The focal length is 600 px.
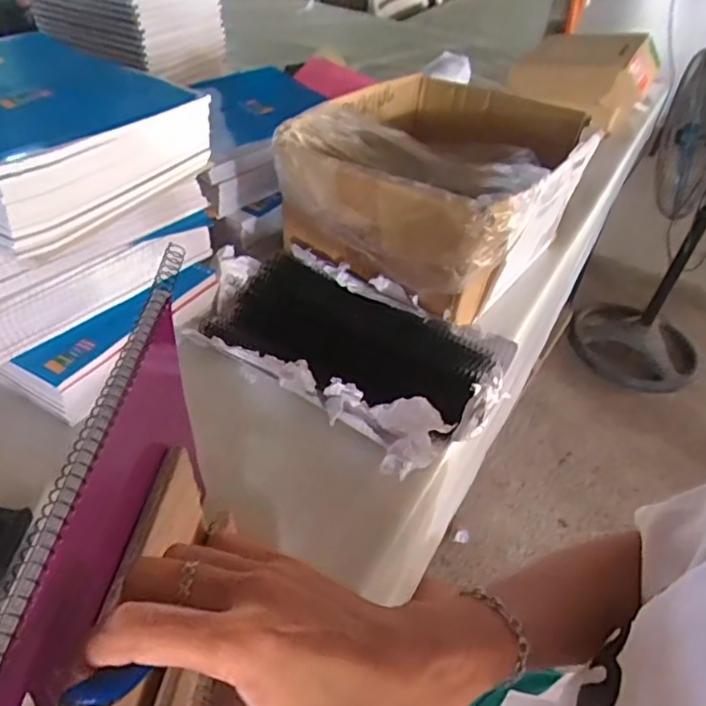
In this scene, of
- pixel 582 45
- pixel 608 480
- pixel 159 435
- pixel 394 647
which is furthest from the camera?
pixel 608 480

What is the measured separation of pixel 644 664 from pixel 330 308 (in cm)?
43.0

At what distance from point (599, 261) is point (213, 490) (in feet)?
5.39

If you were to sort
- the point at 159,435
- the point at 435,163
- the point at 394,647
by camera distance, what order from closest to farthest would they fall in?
the point at 394,647, the point at 159,435, the point at 435,163

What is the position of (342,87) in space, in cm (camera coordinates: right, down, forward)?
(-1.7, -41.9, 94.5)

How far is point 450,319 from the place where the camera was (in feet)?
1.95

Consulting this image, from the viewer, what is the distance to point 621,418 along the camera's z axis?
59.98 inches

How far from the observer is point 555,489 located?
1.40 m

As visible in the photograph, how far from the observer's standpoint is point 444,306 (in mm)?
601

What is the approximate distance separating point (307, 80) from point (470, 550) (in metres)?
0.99

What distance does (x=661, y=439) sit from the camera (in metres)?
1.47

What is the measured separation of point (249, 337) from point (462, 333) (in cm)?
21.7

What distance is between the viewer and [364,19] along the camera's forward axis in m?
1.44

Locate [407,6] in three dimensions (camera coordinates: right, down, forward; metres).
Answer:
(0.192, -1.211, 2.085)

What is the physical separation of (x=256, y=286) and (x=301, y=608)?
0.46 meters

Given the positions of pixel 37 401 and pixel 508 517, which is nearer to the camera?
pixel 37 401

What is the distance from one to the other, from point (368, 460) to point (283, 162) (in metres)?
0.31

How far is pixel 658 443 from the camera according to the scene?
57.63 inches

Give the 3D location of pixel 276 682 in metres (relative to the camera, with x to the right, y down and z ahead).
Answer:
(-0.028, 0.121, 0.220)

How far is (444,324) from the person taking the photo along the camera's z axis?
0.59 m

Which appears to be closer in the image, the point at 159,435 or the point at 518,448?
the point at 159,435

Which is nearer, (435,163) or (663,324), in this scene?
(435,163)

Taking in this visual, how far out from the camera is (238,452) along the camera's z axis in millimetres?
504
